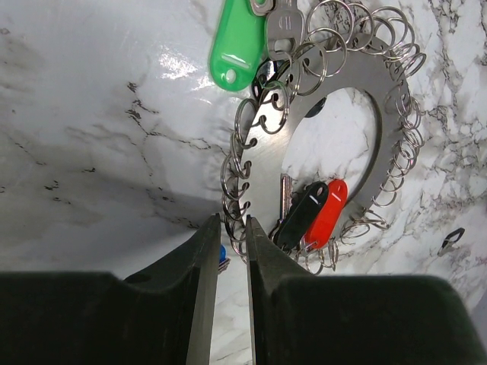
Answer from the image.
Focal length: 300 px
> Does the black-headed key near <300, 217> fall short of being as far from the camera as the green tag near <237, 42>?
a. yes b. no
b. no
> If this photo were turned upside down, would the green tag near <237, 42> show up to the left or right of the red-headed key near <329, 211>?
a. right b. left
a. right
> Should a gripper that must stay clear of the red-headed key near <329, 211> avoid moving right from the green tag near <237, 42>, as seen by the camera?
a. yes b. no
a. yes
